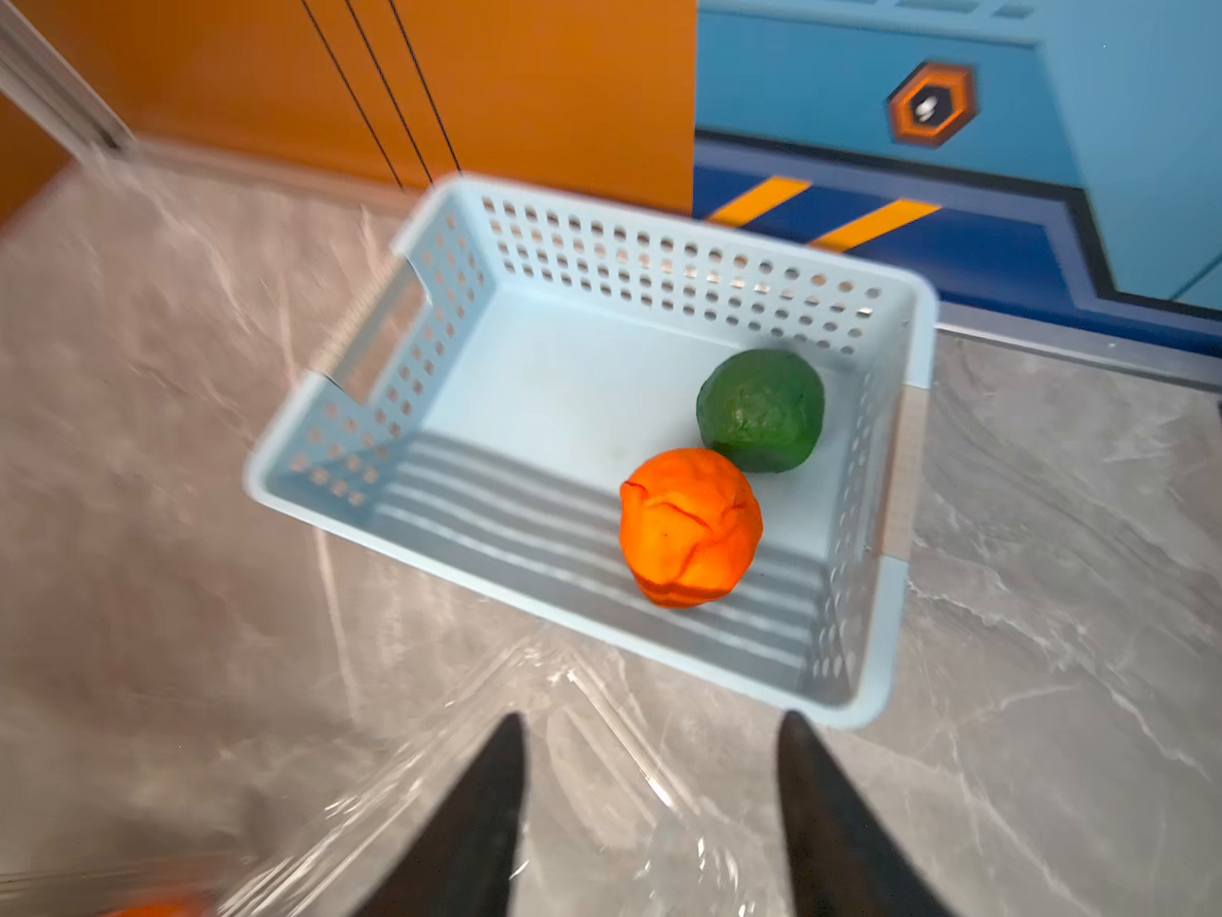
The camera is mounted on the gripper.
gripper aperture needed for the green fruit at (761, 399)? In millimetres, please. 69 millimetres.
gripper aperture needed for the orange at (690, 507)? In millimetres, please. 67 millimetres.
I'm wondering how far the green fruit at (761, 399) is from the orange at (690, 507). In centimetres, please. 7.2 centimetres.
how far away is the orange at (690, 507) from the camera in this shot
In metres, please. 0.235 metres.
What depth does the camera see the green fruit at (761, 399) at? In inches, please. 10.6 inches.
